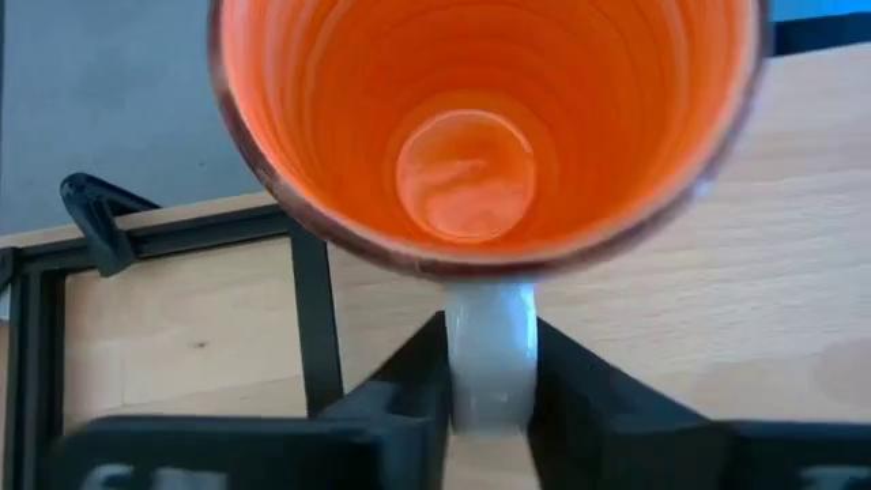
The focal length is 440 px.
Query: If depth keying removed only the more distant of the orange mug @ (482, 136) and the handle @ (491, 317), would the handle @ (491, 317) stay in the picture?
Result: Yes.
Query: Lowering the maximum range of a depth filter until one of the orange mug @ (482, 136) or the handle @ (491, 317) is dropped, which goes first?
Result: The orange mug.
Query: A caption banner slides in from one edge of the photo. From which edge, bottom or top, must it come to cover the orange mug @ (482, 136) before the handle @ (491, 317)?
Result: Top.
